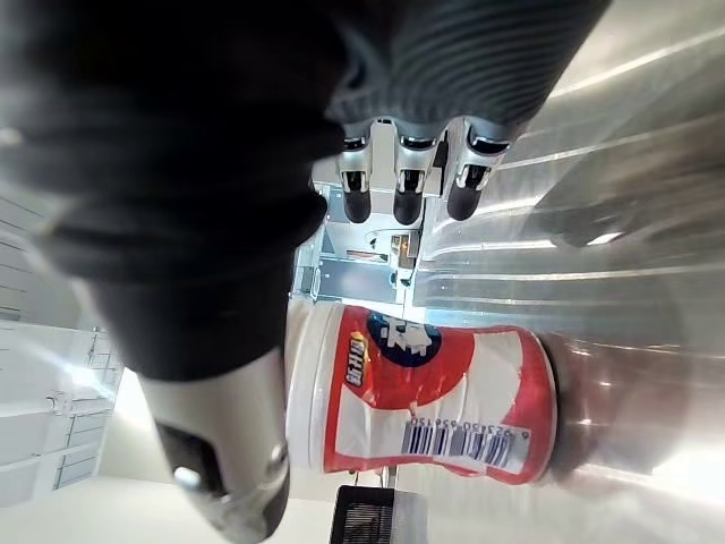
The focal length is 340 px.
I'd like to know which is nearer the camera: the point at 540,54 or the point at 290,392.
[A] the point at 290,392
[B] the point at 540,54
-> [B] the point at 540,54
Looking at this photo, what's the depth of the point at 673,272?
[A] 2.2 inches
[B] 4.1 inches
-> [B] 4.1 inches
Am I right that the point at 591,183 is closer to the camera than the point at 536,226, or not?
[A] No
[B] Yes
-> [B] Yes
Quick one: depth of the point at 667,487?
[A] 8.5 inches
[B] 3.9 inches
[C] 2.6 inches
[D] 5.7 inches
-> [B] 3.9 inches
